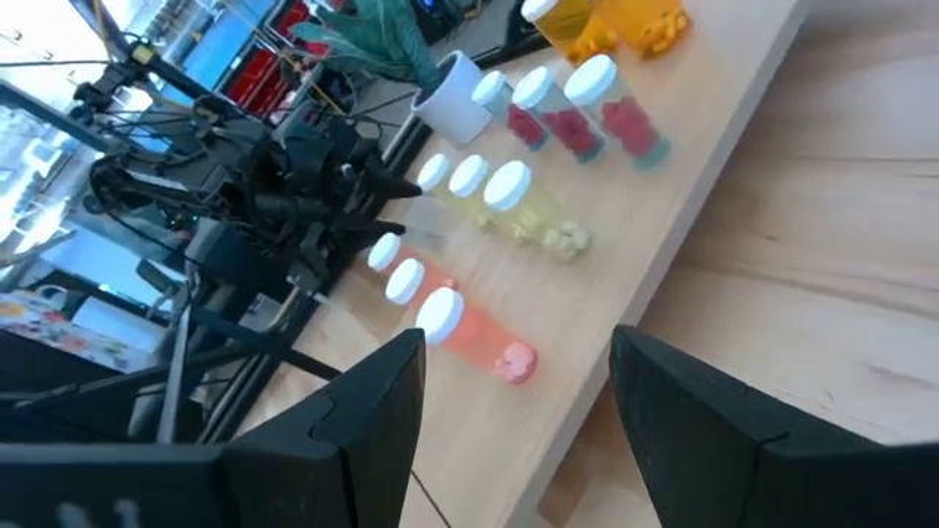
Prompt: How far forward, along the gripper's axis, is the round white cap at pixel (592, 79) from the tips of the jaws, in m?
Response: The round white cap at pixel (592, 79): 0.156 meters.

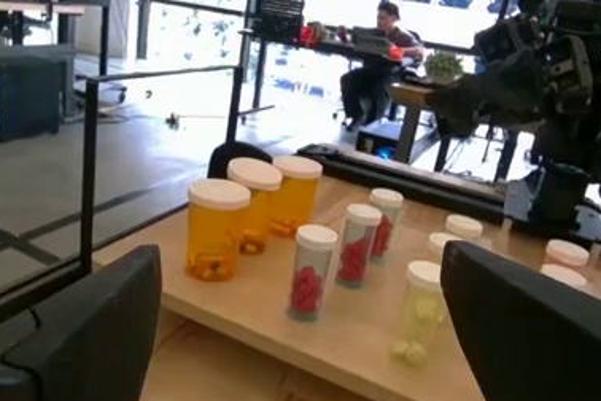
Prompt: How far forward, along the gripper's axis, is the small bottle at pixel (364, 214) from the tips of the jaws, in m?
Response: The small bottle at pixel (364, 214): 0.252 meters.

